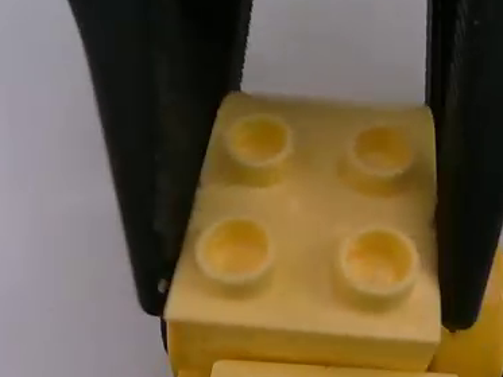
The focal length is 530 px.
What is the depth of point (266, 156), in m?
0.072
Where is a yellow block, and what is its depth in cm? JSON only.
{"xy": [306, 264], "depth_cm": 6.6}
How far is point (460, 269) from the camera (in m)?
0.062
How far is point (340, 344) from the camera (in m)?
0.064
